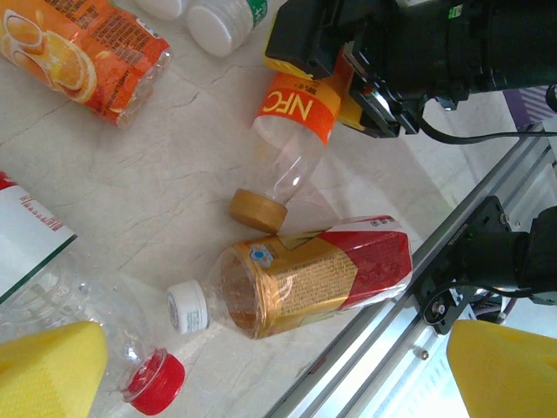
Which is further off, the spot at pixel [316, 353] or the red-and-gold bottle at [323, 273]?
the spot at pixel [316, 353]
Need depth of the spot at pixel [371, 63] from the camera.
approximately 199 millimetres
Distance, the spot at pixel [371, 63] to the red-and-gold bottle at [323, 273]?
approximately 133 millimetres
